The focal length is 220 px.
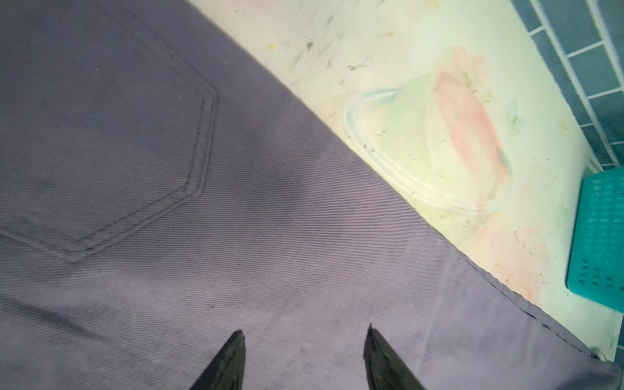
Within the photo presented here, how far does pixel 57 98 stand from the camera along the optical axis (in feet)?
0.382

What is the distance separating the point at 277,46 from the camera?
0.163 m

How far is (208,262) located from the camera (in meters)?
0.148

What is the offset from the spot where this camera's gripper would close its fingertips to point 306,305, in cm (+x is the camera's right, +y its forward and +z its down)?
(0.0, 8.1, 2.5)

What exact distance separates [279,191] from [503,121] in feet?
1.042

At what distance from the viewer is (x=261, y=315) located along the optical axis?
0.162m

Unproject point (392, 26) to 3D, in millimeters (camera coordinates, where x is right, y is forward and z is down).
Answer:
(81, 206, -158)

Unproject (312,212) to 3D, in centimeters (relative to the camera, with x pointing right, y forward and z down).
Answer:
(0.5, 17.7, 0.6)

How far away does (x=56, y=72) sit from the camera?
0.116m

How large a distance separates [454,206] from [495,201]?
8.2 cm

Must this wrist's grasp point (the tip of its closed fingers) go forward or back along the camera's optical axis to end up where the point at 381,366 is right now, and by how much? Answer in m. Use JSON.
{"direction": "back", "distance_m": 0.024}

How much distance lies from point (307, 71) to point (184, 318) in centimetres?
18.9

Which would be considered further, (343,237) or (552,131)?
(552,131)

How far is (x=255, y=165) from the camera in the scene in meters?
0.159

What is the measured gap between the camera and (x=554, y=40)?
0.994 feet

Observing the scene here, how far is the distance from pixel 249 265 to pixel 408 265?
0.515 ft

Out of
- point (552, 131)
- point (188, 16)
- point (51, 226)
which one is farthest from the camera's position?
point (552, 131)

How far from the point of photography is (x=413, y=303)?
0.224 metres

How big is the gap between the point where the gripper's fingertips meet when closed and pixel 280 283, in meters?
0.075

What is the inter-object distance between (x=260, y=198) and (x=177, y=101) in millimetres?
78

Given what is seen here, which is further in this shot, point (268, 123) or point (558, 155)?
point (558, 155)

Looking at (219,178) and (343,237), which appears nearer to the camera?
(219,178)

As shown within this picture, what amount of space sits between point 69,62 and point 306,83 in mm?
141

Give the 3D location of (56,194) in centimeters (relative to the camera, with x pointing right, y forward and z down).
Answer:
(-13.4, 11.7, -0.6)

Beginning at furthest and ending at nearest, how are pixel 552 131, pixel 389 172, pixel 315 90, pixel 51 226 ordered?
pixel 552 131
pixel 389 172
pixel 315 90
pixel 51 226

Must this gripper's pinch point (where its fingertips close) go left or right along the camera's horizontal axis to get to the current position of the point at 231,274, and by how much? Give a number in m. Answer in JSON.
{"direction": "left", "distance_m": 0.053}

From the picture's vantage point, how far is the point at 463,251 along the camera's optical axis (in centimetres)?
25.7
